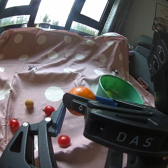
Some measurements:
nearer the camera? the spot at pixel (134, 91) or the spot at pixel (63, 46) the spot at pixel (134, 91)
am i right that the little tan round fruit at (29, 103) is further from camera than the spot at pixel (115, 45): no
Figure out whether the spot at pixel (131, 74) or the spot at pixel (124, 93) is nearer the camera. the spot at pixel (124, 93)
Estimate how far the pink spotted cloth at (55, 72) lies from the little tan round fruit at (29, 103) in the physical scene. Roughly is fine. 172 millimeters
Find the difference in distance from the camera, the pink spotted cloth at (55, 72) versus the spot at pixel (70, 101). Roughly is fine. 217 millimeters
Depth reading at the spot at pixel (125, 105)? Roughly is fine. 106 millimeters
